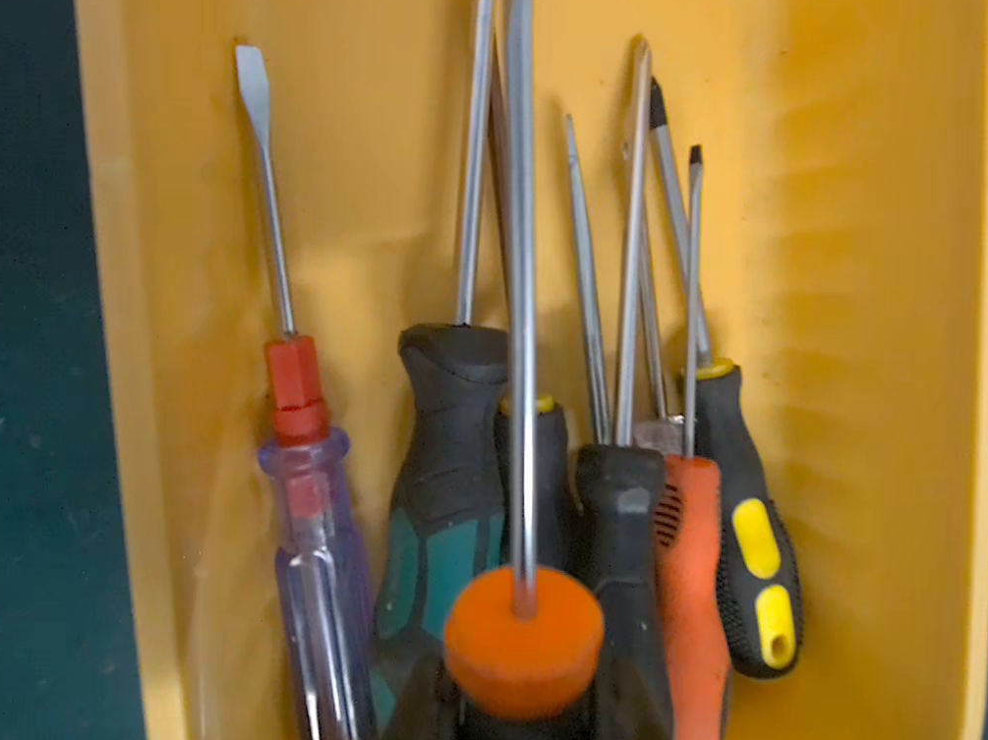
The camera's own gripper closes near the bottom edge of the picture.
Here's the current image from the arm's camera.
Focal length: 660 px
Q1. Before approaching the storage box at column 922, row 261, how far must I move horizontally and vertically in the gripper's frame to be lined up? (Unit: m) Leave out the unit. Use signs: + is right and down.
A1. [+0.083, -0.036]

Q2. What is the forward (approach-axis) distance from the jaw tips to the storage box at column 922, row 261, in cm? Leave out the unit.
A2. 6.9

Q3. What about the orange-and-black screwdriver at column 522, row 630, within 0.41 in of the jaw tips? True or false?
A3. False

